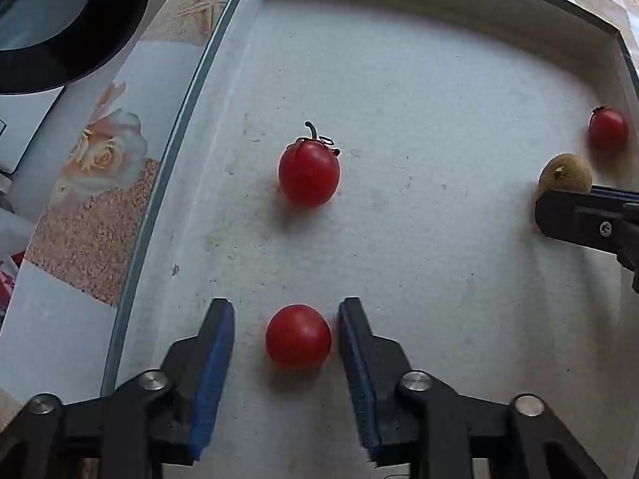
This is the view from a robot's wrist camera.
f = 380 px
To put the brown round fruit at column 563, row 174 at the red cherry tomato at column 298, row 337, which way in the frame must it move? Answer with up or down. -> down
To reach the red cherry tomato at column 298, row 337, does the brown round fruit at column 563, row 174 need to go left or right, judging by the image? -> left
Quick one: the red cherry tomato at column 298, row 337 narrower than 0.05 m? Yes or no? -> yes
